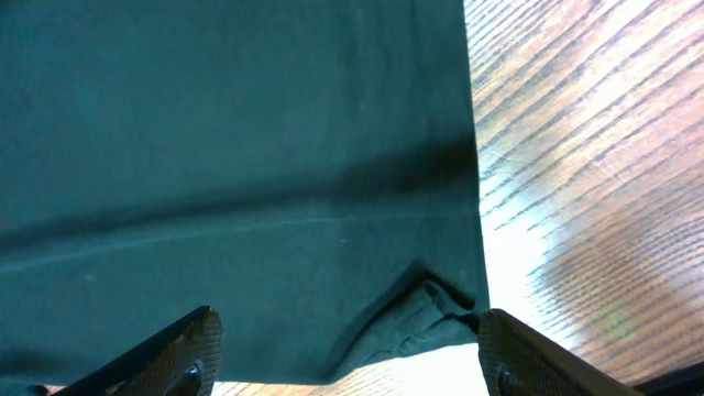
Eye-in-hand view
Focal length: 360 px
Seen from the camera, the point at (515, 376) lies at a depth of 3.0 in.
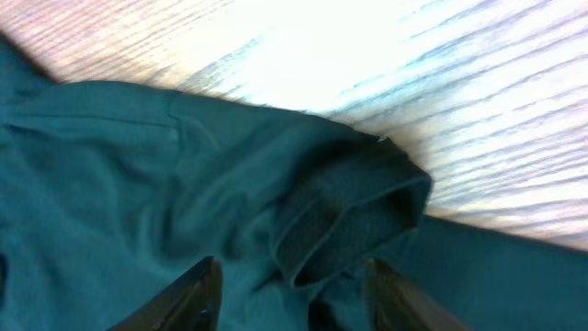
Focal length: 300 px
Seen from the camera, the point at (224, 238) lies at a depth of 7.2 in.
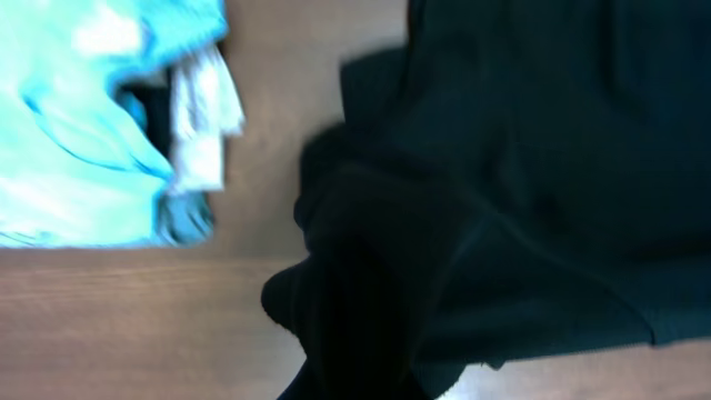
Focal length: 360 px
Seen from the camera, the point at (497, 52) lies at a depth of 13.2 in.
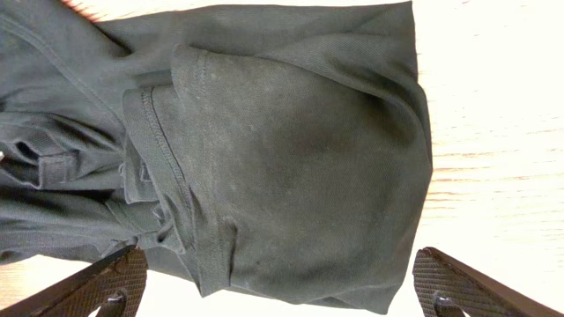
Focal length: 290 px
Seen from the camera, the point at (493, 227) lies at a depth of 7.5 in.
